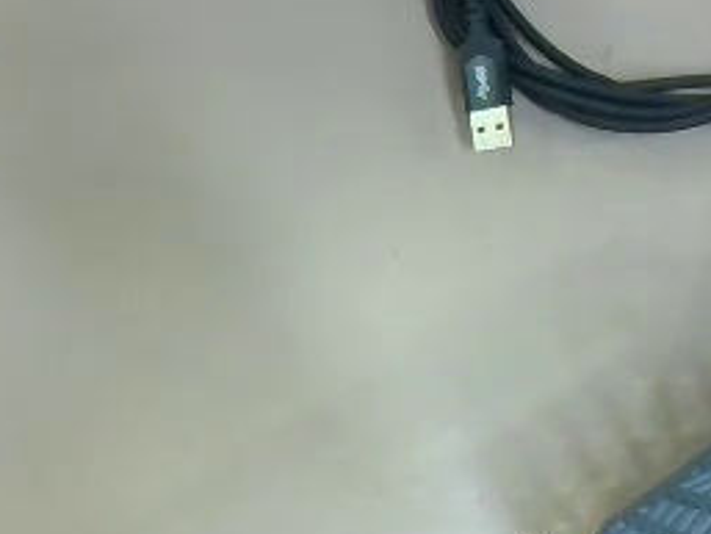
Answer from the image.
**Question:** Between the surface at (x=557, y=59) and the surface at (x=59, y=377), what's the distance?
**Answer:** 18.8 centimeters

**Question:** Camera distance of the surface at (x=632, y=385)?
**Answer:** 31.9 centimeters

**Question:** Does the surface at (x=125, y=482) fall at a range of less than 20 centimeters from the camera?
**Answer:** Nope

